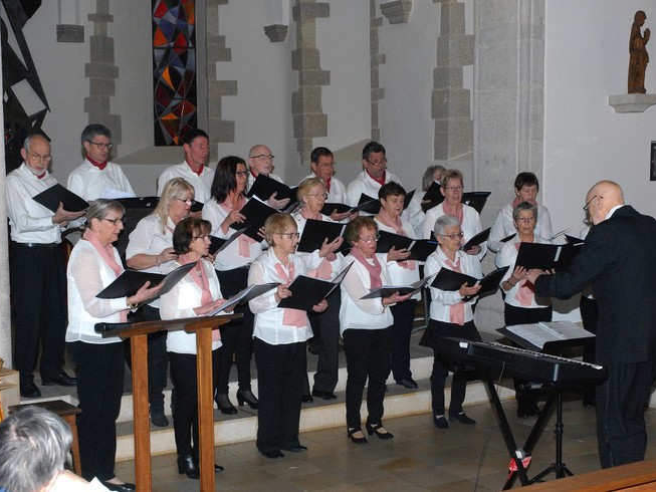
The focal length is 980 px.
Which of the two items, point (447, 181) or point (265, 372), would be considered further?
point (447, 181)

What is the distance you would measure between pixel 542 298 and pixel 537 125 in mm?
1727

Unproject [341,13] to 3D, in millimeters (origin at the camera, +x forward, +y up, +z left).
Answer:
(11015, 2614, -147)

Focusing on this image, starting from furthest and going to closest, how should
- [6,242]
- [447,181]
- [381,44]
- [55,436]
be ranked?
[381,44] → [447,181] → [6,242] → [55,436]

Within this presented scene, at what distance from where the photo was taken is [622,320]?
4.55m

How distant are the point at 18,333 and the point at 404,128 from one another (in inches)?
216

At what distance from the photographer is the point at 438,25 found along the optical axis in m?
9.81

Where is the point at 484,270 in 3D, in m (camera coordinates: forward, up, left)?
(8.03, -0.20, -1.29)

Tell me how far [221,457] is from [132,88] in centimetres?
722

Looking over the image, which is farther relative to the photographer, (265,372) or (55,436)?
(265,372)

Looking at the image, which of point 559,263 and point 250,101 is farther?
point 250,101

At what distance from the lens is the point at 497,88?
7707mm

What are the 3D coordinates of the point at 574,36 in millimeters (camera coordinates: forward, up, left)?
(7638, 1637, -1924)

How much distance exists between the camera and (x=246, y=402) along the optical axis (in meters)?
6.20

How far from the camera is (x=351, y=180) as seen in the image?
10623 millimetres

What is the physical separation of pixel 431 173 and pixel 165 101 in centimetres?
528

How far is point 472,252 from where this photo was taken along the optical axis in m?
6.63

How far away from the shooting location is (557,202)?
25.1ft

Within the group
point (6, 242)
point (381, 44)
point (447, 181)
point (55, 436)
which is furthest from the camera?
point (381, 44)

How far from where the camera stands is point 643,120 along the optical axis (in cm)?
809

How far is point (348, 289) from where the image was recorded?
5.78 meters

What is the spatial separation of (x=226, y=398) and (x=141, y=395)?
197 cm

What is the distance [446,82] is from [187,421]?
561 centimetres
